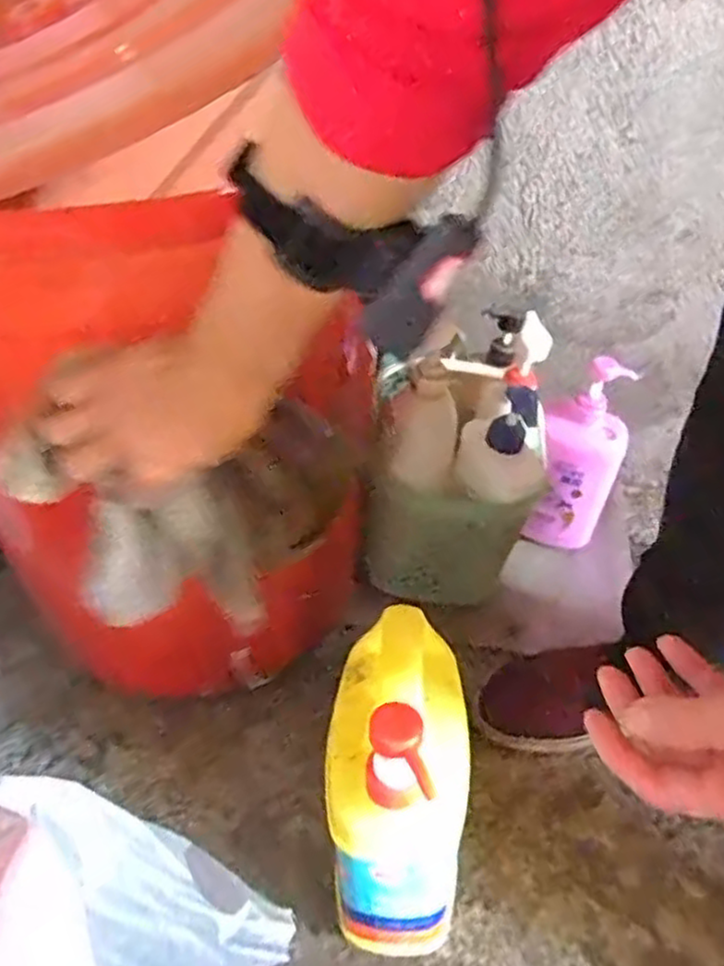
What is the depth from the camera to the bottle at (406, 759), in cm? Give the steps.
Edge pixels: (397, 604), (397, 957)
Real size across the line of sight ≈ 23.7 cm
Apparent size = 957 - 604 = 353 px
Focal length ≈ 730 px
Distance from the camera = focal length * real size / apparent size = 730 * 23.7 / 353 = 49.0 cm
